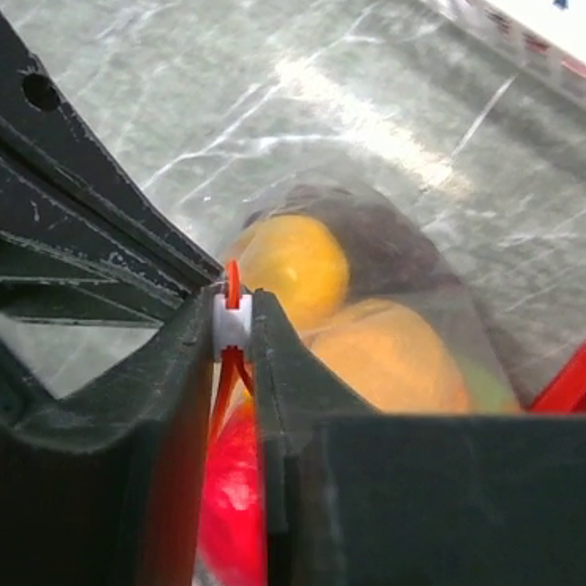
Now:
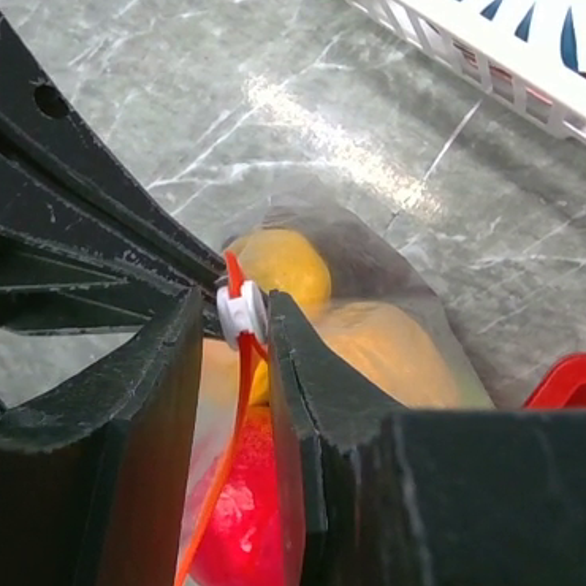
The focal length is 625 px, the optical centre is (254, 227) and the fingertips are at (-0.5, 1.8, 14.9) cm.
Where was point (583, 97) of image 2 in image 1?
out of view
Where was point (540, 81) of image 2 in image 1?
[579, 53]
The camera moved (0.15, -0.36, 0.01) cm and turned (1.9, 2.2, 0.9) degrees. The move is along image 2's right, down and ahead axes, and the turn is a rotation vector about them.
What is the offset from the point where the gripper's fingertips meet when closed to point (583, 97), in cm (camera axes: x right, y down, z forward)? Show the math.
Match in image 1: out of view, so can't triangulate
Depth by eye ≈ 23.7 cm
Right of the camera = (x − centre x) × depth ÷ focal length = (583 − 254) × 23.7 ÷ 625 = 12.5 cm
Down from the camera = (y − centre y) × depth ÷ focal length = (97 − 227) × 23.7 ÷ 625 = -4.9 cm
From the fingertips = (right, down, depth) − fingertips = (12.5, -4.9, 23.7) − (-0.5, 1.8, 14.9) = (13.0, -6.7, 8.8) cm
Between the fingers? no
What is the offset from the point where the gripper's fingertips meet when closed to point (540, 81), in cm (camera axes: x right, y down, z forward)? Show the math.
Match in image 1: (579, 53)
Lens distortion: small
Without the rotation = (579, 53) rotated by (-1.9, -2.2, -0.9) degrees = (544, 73)
Disparity in y = 73 − 81 = -8 px, too small to triangulate
Depth by eye ≈ 24.4 cm
Right of the camera ≈ 11.3 cm
Down from the camera ≈ -5.8 cm
From the fingertips = (right, down, depth) − fingertips = (11.3, -5.8, 24.4) − (-0.5, 1.8, 14.9) = (11.8, -7.6, 9.5) cm
Between the fingers? no
